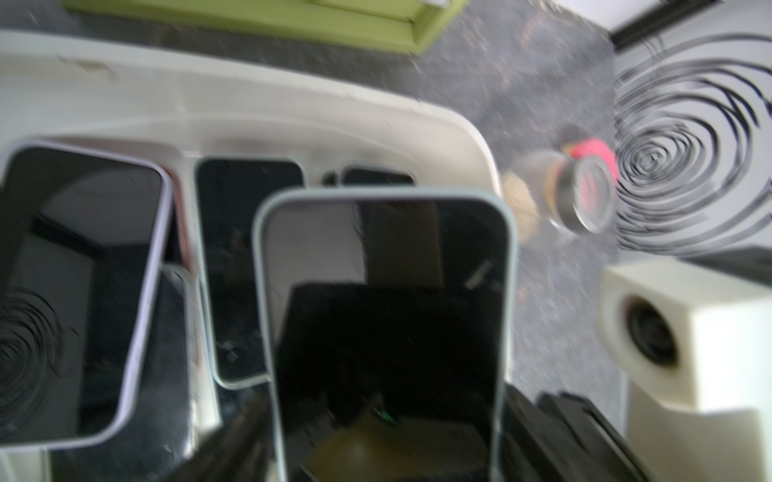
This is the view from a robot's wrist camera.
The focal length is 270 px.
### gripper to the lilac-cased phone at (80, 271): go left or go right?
Left

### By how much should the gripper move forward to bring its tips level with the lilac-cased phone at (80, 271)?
0.066 m

